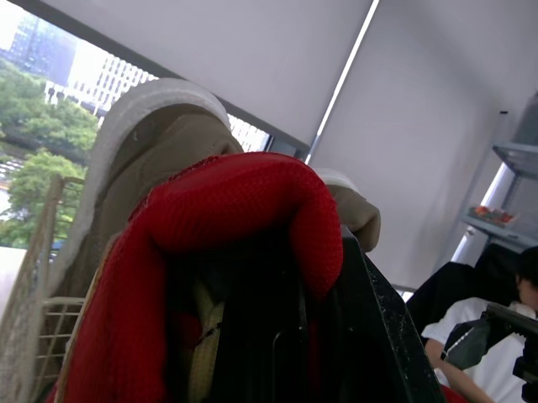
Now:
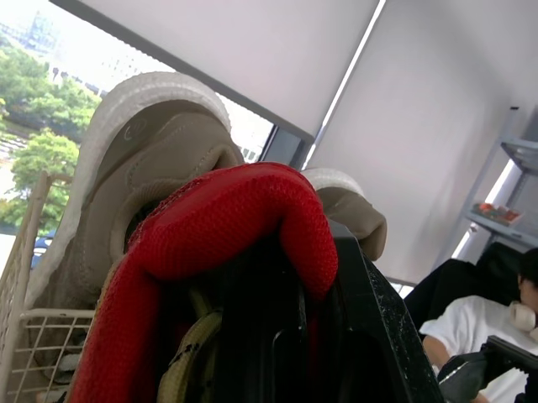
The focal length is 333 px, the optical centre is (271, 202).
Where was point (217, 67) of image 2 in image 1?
[211, 82]
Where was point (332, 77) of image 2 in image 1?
[324, 88]
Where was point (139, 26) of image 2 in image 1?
[134, 44]
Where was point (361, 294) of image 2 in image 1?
on the gripper
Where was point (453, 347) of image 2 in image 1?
hidden
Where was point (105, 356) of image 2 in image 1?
on the gripper
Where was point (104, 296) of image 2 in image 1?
on the gripper
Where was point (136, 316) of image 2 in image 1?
on the gripper
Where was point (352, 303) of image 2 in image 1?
on the gripper
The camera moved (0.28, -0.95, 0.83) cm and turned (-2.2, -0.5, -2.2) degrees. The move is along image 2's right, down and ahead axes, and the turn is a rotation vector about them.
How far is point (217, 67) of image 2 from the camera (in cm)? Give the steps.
Match in image 1: (211, 82)
Lens distortion: small
Without the rotation = (211, 82) rotated by (2.2, 0.5, 2.2) degrees = (218, 65)
Parallax in y = 65 − 67 = -2 px, too small to triangulate
Estimated depth ≈ 95.0 cm
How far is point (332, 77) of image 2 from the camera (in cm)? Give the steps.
Match in image 1: (324, 88)
Lens distortion: small
Without the rotation = (324, 88) rotated by (2.2, 0.5, 2.2) degrees = (332, 76)
Parallax in y = 76 − 77 = -1 px, too small to triangulate
Estimated depth ≈ 113.6 cm
